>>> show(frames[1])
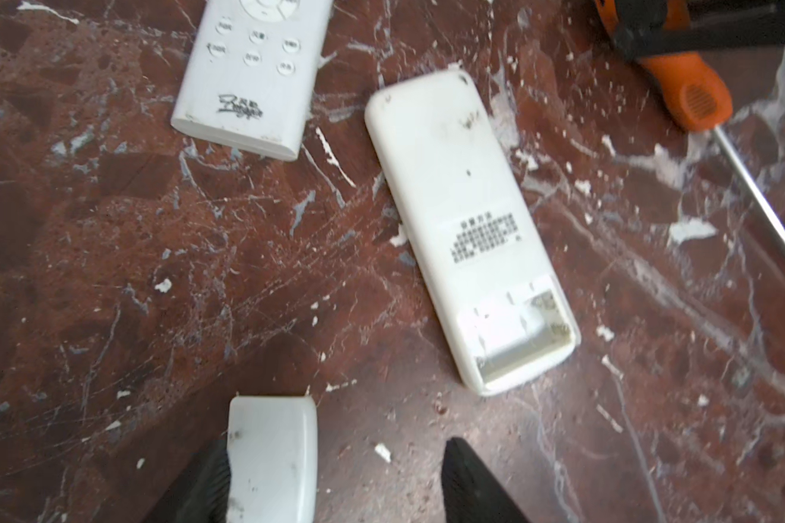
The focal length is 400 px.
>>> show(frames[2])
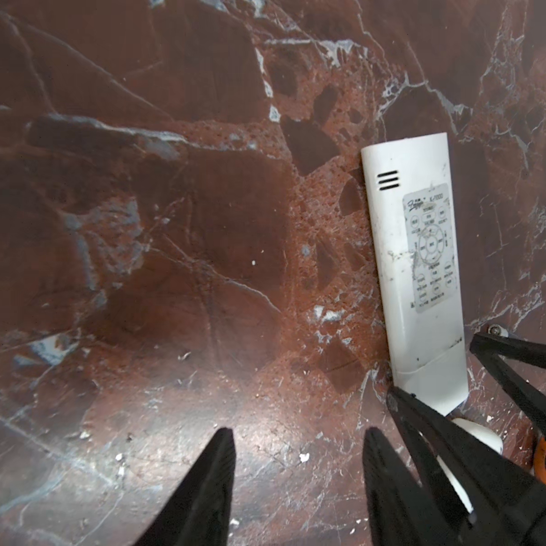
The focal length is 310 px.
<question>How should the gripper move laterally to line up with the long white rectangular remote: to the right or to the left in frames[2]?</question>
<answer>Right</answer>
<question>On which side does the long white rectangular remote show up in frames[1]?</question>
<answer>Left</answer>
